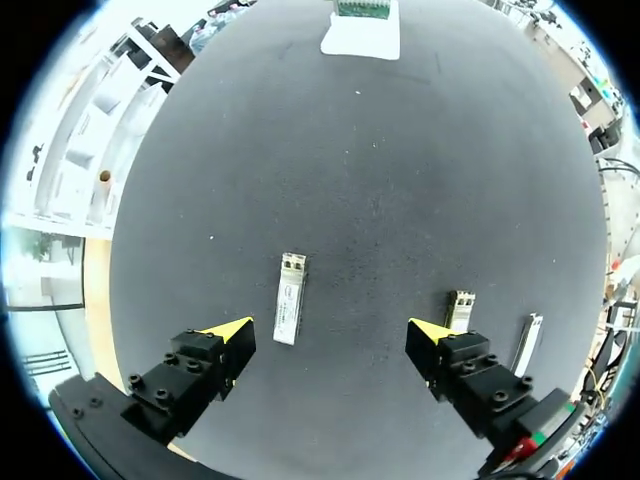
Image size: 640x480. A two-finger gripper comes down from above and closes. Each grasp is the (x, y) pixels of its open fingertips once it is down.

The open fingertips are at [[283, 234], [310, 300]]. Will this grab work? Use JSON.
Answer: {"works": false, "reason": "slips"}

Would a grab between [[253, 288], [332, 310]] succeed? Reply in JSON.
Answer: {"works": true}

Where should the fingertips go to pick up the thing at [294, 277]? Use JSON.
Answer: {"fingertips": [[264, 294], [319, 306]]}

